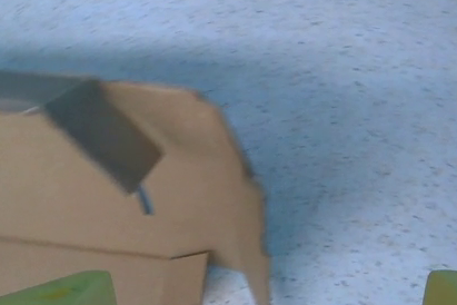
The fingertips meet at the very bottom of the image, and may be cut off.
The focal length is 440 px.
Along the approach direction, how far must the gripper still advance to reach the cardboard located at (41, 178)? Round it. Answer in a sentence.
Measured along the approach axis, the fingertips are short of the cardboard located at (41, 178) by 15 cm.
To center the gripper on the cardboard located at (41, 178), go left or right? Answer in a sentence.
Relative to the end effector, the cardboard located at (41, 178) falls on the left.
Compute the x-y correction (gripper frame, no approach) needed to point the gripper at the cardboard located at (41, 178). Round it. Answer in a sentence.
The alignment correction needed for the cardboard located at (41, 178) in the end effector's frame is 13 cm left and 7 cm down.
